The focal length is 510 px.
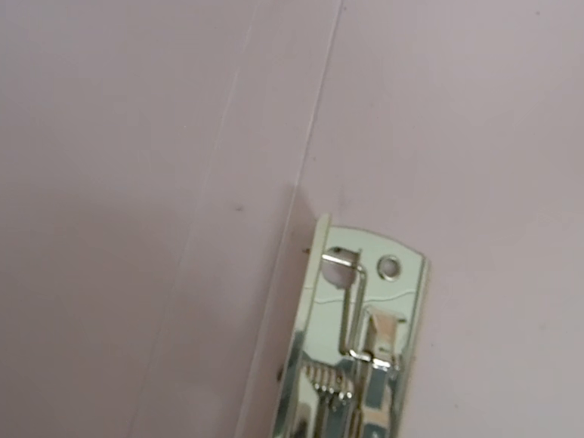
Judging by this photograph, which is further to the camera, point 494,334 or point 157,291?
point 494,334

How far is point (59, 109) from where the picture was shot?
0.101 metres

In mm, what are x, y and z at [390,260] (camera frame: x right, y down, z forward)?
(22, 9, 117)

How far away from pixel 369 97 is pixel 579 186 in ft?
0.210

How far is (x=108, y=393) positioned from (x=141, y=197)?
1.42 inches

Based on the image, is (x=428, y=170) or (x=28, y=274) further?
(x=428, y=170)

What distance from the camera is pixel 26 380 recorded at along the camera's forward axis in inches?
3.60

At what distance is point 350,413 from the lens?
10.6 centimetres

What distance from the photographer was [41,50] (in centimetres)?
10.2

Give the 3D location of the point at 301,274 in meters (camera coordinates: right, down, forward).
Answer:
(0.002, 0.012, 0.111)

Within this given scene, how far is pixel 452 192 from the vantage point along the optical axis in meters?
0.126

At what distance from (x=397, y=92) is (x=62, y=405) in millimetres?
98

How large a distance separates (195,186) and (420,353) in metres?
0.062

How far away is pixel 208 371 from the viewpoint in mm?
101

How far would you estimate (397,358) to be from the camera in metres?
0.113

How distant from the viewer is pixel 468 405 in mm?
118

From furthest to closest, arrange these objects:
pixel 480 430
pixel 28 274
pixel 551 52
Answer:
pixel 551 52, pixel 480 430, pixel 28 274

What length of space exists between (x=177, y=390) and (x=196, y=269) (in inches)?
0.89

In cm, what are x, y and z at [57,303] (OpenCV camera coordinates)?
(-4.5, 1.5, 9.5)

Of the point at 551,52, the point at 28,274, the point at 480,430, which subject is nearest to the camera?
the point at 28,274

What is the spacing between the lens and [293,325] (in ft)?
0.353

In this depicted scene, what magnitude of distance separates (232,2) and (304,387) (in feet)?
0.267

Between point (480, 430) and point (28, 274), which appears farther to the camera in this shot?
point (480, 430)
